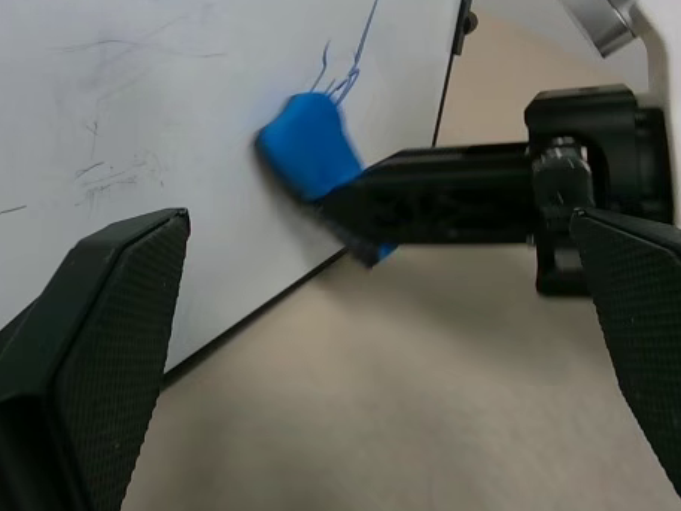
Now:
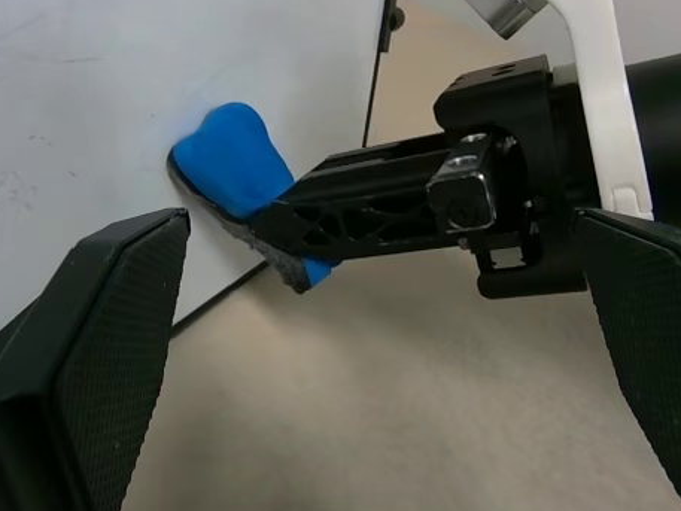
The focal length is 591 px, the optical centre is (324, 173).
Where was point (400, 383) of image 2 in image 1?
[469, 366]
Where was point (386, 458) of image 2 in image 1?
[459, 433]
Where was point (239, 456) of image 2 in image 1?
[324, 423]
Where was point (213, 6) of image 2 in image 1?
[316, 8]
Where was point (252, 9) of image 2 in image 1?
[347, 11]
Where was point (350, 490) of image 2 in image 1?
[427, 460]
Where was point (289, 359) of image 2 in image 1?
[366, 339]
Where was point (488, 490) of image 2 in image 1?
[555, 469]
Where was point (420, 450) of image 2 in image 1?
[491, 428]
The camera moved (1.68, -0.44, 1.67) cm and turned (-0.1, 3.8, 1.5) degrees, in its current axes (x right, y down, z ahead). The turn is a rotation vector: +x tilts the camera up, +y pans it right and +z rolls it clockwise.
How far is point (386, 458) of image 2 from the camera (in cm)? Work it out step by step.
Match in image 1: (459, 433)
Lens distortion: small
Corrected for the turn = (459, 433) rotated by (0.1, -3.8, -1.5) degrees = (425, 425)
Disparity in x = 425 - 386 = 39 px
Pixels from centre = 425 - 324 = 101 px
Depth = (focal length * move right - pixels from centre * move ahead) / disparity = (591 * 1.68 - 101 * 1.67) / 39 = (992.88 - 168.67) / 39 = 824.21 / 39 = 21.1 cm
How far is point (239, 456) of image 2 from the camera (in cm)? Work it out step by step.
Match in image 1: (324, 423)
Lens distortion: small
Corrected for the turn = (324, 423) rotated by (0.1, -3.8, -1.5) degrees = (291, 423)
Disparity in x = 291 - 239 = 52 px
Pixels from centre = 291 - 324 = -33 px
Depth = (focal length * move right - pixels from centre * move ahead) / disparity = (591 * 1.68 - (-33) * 1.67) / 52 = (992.88 - (-55.11)) / 52 = 1047.99 / 52 = 20.2 cm
